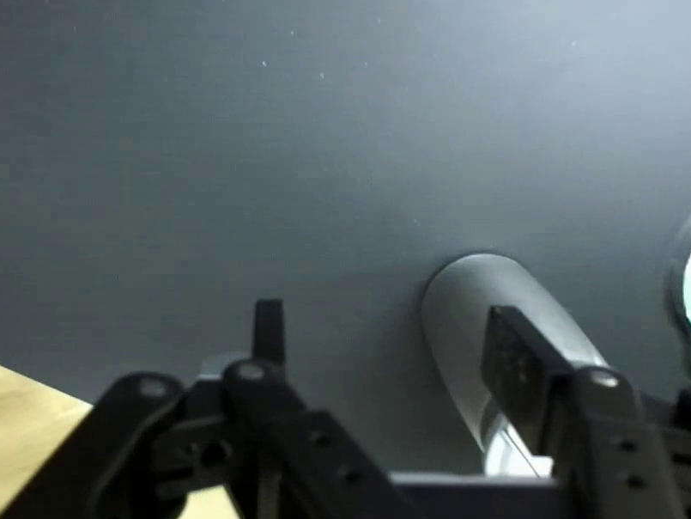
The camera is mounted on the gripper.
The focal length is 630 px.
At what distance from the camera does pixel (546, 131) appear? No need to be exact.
500 millimeters

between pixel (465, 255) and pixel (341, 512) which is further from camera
pixel (465, 255)

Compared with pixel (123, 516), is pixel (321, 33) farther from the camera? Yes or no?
yes

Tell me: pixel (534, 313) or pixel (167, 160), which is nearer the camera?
pixel (534, 313)

